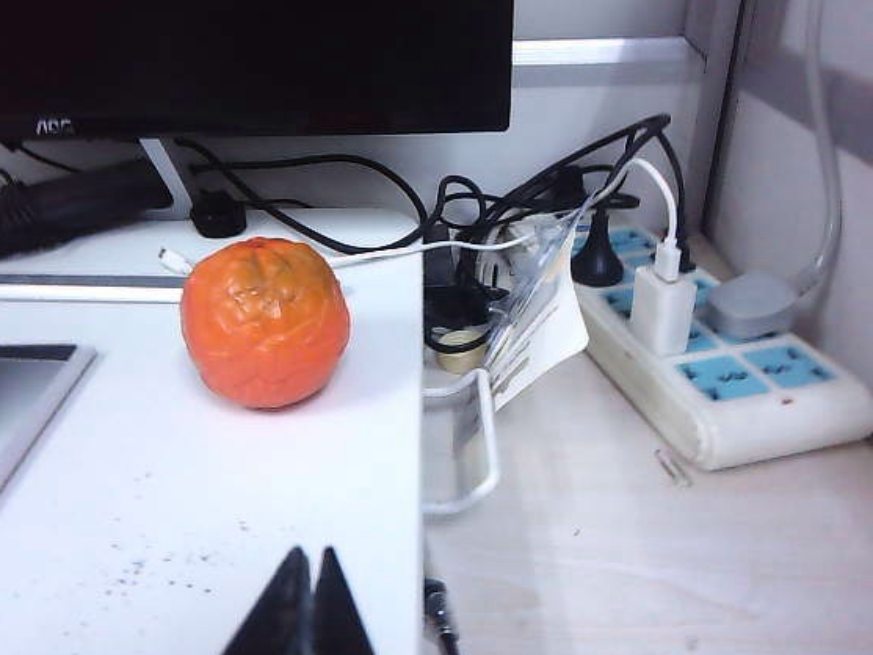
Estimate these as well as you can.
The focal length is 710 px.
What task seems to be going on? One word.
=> Grasping
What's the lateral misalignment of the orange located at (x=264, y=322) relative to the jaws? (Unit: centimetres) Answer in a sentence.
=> It's 4 cm left.
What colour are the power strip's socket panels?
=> light blue
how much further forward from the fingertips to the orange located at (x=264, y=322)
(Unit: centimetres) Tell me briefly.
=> Something like 18 cm.
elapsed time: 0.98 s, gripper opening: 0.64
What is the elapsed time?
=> 0.98 s
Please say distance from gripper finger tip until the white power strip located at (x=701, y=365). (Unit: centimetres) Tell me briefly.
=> Around 34 cm, I'd say.
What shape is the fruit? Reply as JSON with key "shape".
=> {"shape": "round"}
